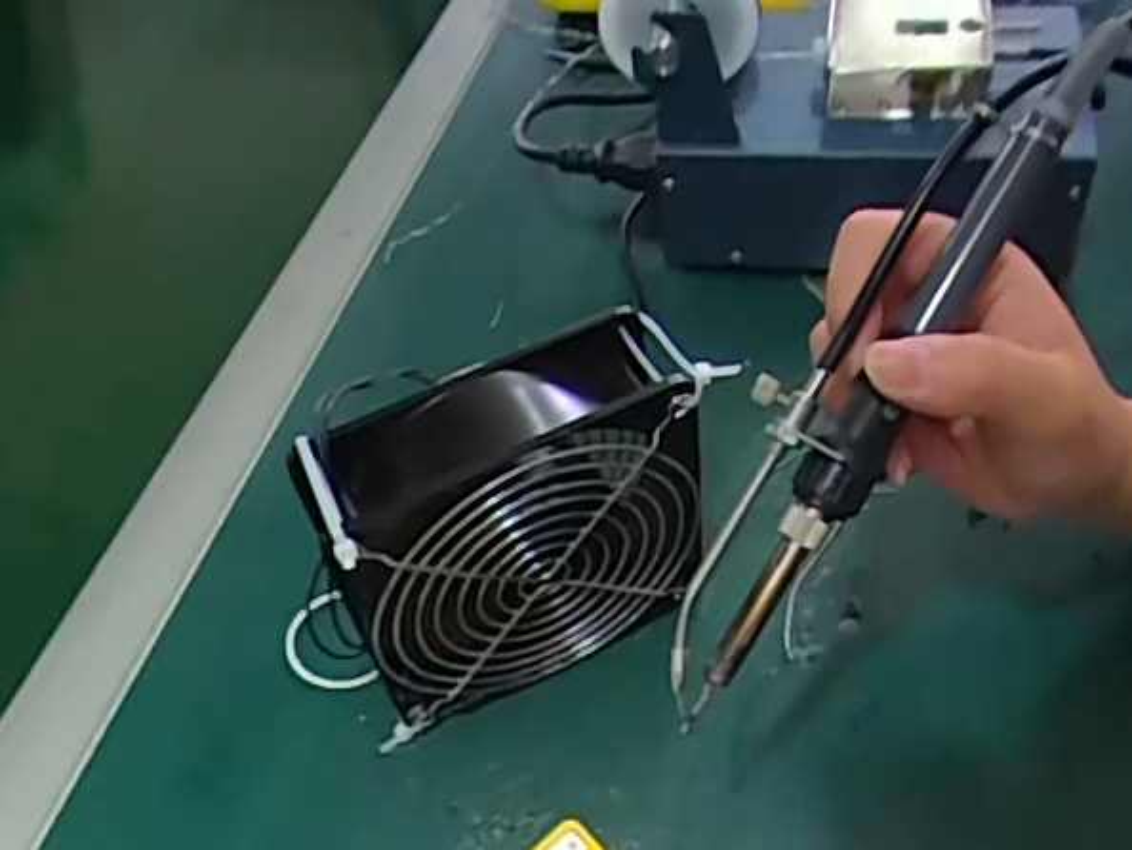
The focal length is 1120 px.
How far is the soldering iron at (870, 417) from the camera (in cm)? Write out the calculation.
Edges: (1128, 9), (683, 726)
Actual size across the line of sight ≈ 22.3 cm
Size in pixels = √((1128 − 683)² + (726 − 9)²) = 844 px
Depth = focal length × actual size ÷ size in pixels = 1120 × 22.3 ÷ 844 = 29.6 cm
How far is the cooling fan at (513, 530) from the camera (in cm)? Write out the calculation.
Edges: (320, 539), (740, 366)
Actual size across the line of sight ≈ 15.2 cm
Size in pixels = √((740 − 320)² + (539 − 366)²) = 454 px
Depth = focal length × actual size ÷ size in pixels = 1120 × 15.2 ÷ 454 = 37.5 cm
